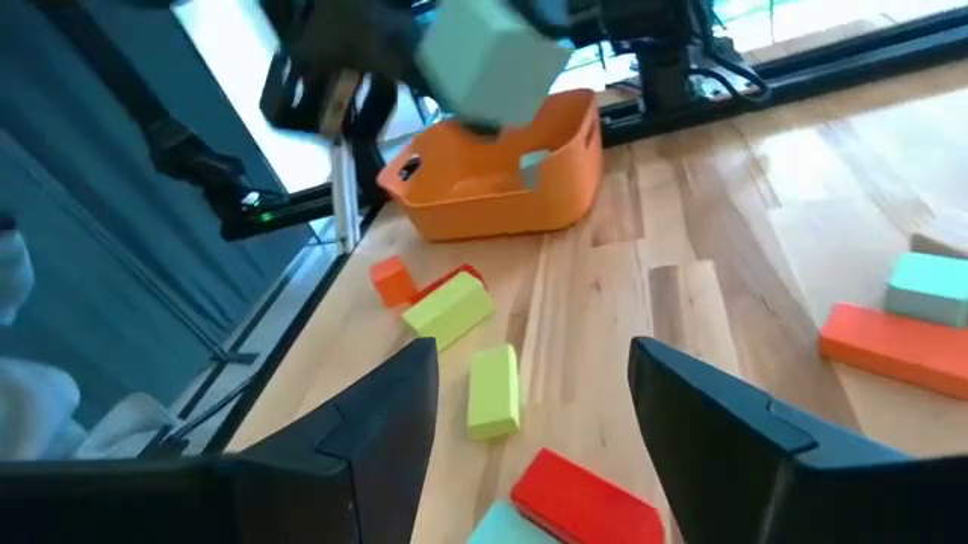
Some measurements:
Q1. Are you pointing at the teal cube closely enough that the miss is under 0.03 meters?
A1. Nope

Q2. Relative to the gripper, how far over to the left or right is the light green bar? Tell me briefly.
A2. Roughly 0.012 meters to the left.

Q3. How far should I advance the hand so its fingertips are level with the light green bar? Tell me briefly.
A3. Close to 0.160 meters.

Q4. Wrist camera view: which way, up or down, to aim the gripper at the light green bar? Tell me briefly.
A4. Shift down, then it points at the light green bar.

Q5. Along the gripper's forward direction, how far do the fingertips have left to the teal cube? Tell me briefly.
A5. The teal cube: 0.047 meters.

